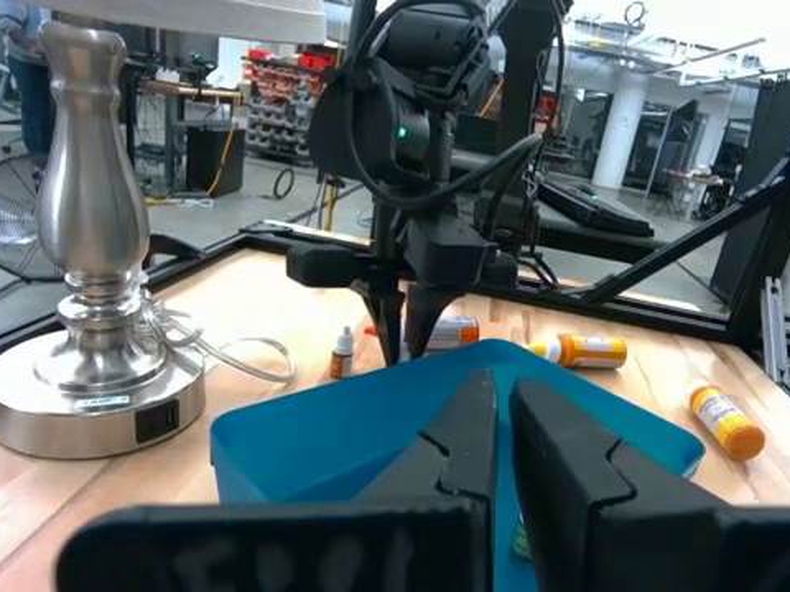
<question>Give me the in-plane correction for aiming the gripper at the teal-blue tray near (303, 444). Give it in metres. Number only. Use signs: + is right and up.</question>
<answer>(-0.106, -0.137)</answer>
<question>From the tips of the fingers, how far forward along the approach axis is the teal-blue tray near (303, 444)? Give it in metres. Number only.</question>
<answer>0.177</answer>
